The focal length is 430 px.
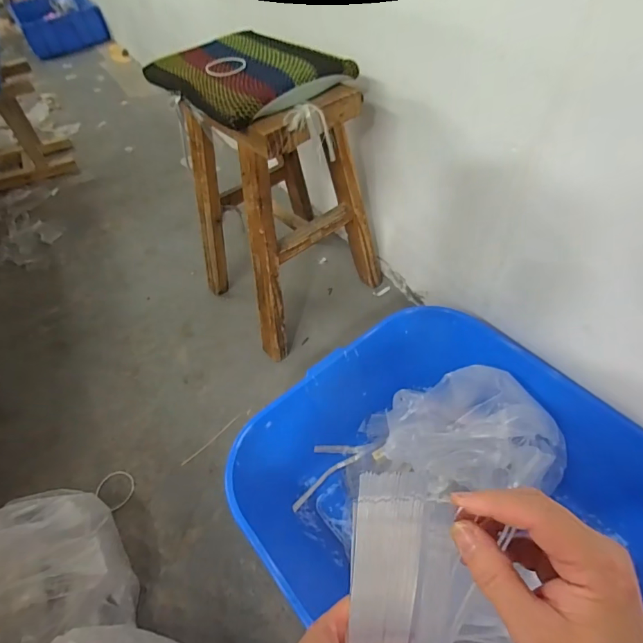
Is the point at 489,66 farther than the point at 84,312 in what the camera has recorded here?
No

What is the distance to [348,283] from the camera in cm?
106.9

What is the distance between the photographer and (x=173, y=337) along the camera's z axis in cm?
101.3

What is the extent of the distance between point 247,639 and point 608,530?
579 millimetres

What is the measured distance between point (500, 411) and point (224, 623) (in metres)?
0.515

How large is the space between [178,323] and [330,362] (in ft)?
1.573

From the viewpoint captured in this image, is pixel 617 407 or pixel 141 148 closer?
pixel 617 407

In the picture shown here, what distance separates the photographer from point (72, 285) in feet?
3.689

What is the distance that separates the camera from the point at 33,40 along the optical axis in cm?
208.0

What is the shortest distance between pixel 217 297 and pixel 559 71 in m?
0.817

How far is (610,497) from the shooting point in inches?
25.32

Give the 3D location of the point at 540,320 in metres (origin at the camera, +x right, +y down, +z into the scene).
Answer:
(0.356, -0.002, 0.691)

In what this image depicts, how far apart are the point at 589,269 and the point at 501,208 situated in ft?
0.519

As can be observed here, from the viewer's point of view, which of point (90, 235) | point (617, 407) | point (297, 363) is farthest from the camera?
point (90, 235)

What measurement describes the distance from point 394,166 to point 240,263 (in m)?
0.457

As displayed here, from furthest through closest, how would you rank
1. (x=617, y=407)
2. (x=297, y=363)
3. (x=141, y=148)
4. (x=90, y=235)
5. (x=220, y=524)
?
(x=141, y=148) > (x=90, y=235) > (x=297, y=363) > (x=220, y=524) > (x=617, y=407)

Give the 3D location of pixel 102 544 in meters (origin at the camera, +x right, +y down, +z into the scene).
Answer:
(-0.326, 0.332, 0.633)

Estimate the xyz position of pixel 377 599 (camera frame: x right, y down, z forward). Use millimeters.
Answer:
(36, 175, 268)

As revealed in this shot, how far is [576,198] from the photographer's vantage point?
55.7 centimetres

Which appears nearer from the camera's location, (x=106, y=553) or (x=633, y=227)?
(x=633, y=227)

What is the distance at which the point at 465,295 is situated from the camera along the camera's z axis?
825mm

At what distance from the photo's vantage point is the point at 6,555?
59.3cm

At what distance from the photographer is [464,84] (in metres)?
0.602
